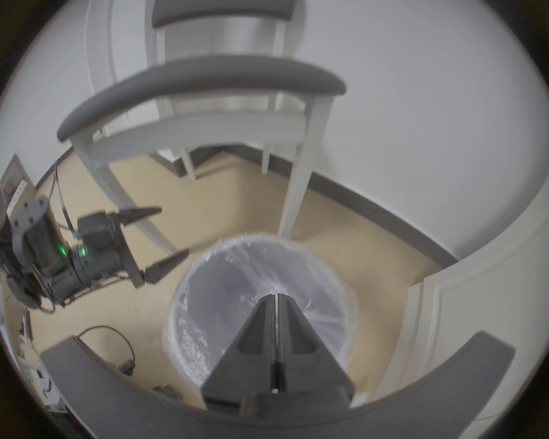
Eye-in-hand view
- true distance pixel [366, 183] to pixel [384, 197] (inches): 3
- lens-to-pixel [387, 176] distance (inches): 16
- viewer distance to pixel [189, 281] (inches): 7
- distance from camera to pixel [158, 266] (inches): 6
- d(pixel [309, 199], pixel [189, 281]) (inches): 20
- further back: pixel [309, 199] or pixel [331, 151]: pixel [309, 199]
- pixel [366, 183] depth from viewpoint (inches): 18
- pixel [384, 197] distance from viewpoint (inches): 18
